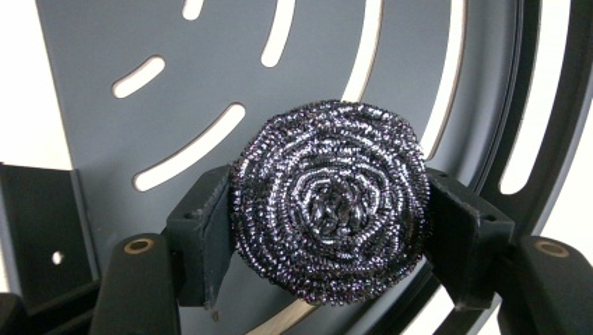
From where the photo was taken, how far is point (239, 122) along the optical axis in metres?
0.133

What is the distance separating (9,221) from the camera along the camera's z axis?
0.300 feet

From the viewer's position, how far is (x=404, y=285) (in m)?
0.131

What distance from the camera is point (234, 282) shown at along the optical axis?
0.128 meters

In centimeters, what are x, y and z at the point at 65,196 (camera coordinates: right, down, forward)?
(-9.0, 1.1, 11.8)

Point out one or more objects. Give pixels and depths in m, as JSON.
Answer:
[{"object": "steel-wool scourer", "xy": [330, 210], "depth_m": 0.067}]

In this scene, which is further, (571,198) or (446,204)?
(571,198)

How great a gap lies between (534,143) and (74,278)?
0.667 ft

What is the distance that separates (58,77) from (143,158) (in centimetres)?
5.1

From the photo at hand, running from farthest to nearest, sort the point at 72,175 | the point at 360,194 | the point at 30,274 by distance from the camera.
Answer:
the point at 72,175
the point at 30,274
the point at 360,194

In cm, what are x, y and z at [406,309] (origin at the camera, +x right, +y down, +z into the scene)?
(4.7, 6.1, 13.0)

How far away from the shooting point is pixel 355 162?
0.226 ft

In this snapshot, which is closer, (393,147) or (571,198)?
(393,147)

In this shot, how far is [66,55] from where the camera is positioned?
130 millimetres

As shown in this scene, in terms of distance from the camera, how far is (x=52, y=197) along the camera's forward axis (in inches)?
4.36

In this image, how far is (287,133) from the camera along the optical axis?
70 mm

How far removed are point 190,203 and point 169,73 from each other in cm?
8.4

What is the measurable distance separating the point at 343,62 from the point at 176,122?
7.8 centimetres
